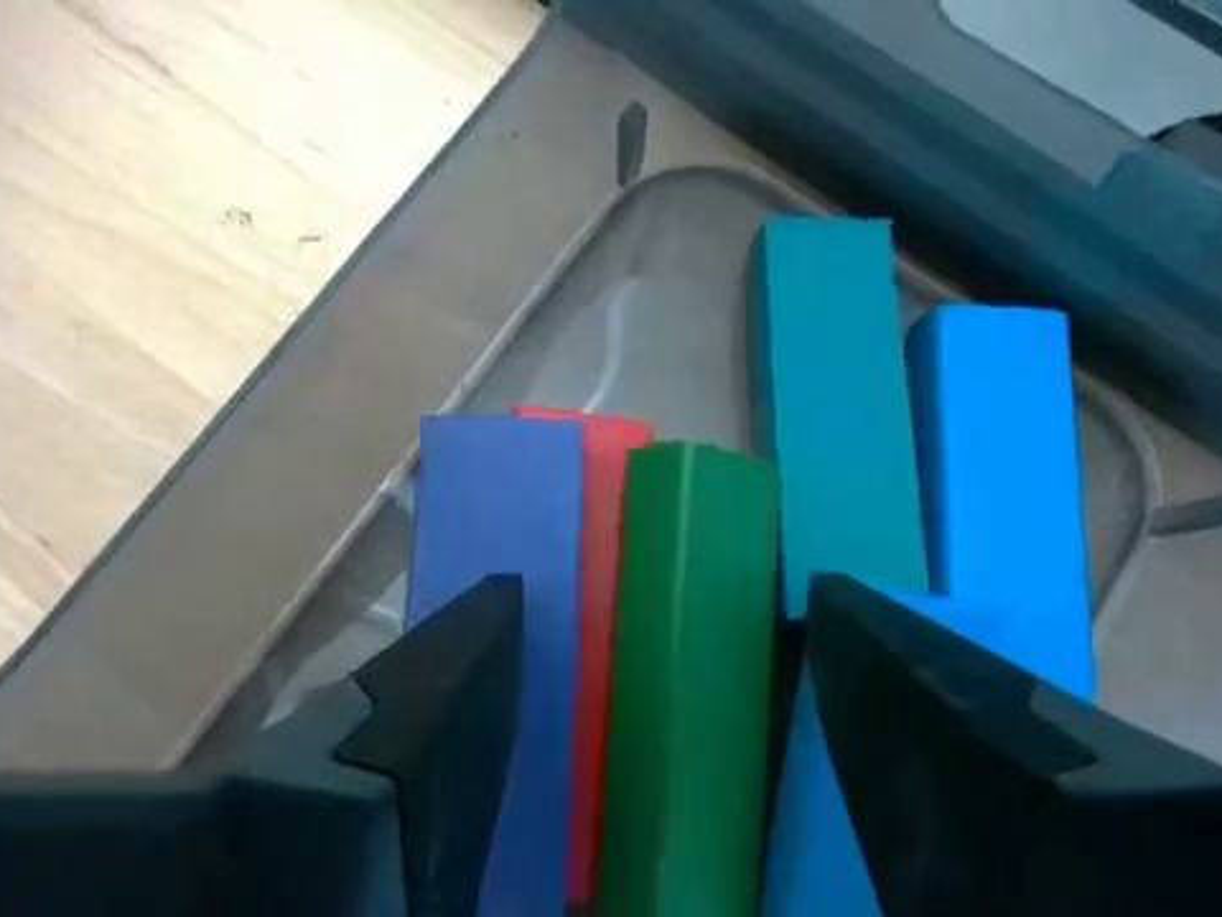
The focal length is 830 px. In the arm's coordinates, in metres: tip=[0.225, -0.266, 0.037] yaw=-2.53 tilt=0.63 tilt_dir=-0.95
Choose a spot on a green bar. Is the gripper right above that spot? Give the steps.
Green bar: pixel (696, 668)
Going straight down, the gripper lands at: (663, 604)
Error right in the picture ≈ 0.004 m
Error up in the picture ≈ -0.008 m
Picture right, in the arm's axes = (cos(yaw), sin(yaw)) = (cos(-2.53), sin(-2.53)) = (-0.819, -0.574)
Picture up, in the arm's axes = (-sin(yaw), cos(yaw)) = (0.574, -0.819)
Move = error right * picture right + error up * picture up = 0.004 * (-0.819, -0.574) + (-0.008) * (0.574, -0.819) = (-0.008, 0.004) m
Target = tip + move = (0.225, -0.266) + (-0.008, 0.004) = (0.217, -0.262) m
Length of the move = sqrt((-0.008)^2 + 0.004^2) = 0.009 m
Lined up (within 0.02 m)? 0.009 < 0.02, so yes
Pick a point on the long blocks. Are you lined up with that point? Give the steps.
Long blocks: pixel (838, 406)
Going straight down, the gripper lands at: (663, 604)
Error right in the picture ≈ 0.031 m
Error up in the picture ≈ 0.034 m
Picture right, in the arm's axes = (cos(yaw), sin(yaw)) = (cos(-2.53), sin(-2.53)) = (-0.819, -0.574)
Picture up, in the arm's axes = (-sin(yaw), cos(yaw)) = (0.574, -0.819)
Move = error right * picture right + error up * picture up = 0.031 * (-0.819, -0.574) + 0.034 * (0.574, -0.819) = (-0.006, -0.046) m
Target = tip + move = (0.225, -0.266) + (-0.006, -0.046) = (0.219, -0.312) m
Length of the move = sqrt((-0.006)^2 + (-0.046)^2) = 0.046 m
Lined up (within 0.02 m)? 0.046 >= 0.02, so no
